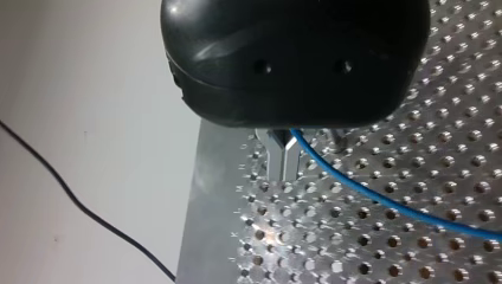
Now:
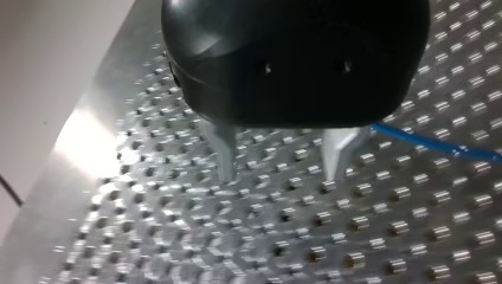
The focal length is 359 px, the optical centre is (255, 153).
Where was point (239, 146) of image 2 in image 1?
[361, 207]
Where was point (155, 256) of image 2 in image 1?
out of view
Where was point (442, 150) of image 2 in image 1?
out of view
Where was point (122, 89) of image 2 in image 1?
[231, 155]
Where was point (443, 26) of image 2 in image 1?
out of view
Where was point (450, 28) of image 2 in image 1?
out of view
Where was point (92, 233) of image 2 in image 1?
out of view
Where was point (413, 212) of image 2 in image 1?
out of view
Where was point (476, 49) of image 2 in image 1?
out of view
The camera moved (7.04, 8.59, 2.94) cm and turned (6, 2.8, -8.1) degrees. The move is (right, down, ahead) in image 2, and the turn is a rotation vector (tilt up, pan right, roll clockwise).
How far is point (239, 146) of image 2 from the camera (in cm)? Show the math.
In image 1: (361, 207)
Lens distortion: small
With the camera's turn undone = (361, 207) rotated by (-6, -2.8, 8.1) degrees = (333, 259)
Parallax in y = 259 - 146 = 113 px
Pixels from centre = 259 - 153 = 106 px
Depth = (focal length * move down - pixels from centre * move ahead) / parallax = (359 * 8.59 - 106 * 2.94) / 113 = (3083.81 - 311.64) / 113 = 2772.17 / 113 = 24.5 cm
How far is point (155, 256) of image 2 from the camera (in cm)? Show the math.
In image 1: out of view, so can't triangulate
Estimated depth: about 22.0 cm
